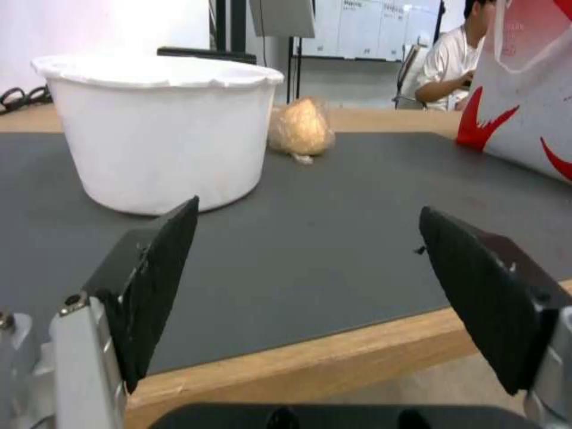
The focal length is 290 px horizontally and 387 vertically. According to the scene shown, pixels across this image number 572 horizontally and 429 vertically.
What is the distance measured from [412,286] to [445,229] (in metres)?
0.113

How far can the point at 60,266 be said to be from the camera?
19.2cm

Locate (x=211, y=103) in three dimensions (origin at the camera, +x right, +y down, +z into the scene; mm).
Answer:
(-57, -65, 222)

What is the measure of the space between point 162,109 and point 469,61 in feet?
7.501

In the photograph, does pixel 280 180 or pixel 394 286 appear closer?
pixel 394 286

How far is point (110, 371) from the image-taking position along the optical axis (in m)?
0.071

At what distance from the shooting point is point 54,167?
1.037 ft

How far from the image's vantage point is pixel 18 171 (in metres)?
0.300

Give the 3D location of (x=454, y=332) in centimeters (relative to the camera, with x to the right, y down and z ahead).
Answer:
(10.9, 5.6, 18.3)

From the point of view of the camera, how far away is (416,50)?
2202mm

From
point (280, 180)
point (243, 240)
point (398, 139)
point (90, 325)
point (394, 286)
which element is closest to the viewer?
point (90, 325)

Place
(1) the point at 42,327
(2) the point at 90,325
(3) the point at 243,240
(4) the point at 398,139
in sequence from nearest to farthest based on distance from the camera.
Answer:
(2) the point at 90,325 < (1) the point at 42,327 < (3) the point at 243,240 < (4) the point at 398,139

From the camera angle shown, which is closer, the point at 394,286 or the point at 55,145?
the point at 394,286

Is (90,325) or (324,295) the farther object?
(324,295)

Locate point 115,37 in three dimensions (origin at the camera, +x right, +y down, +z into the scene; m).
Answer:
(-0.379, -0.299, 0.639)

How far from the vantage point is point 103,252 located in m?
0.207

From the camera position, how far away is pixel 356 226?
26.8 centimetres

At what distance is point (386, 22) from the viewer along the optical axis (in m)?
2.809

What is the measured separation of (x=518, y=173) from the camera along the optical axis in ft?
1.424

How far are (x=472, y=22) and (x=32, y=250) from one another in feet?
7.821

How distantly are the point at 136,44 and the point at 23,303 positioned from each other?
0.622 metres

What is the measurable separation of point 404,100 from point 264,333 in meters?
2.286

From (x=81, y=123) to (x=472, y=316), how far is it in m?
0.261
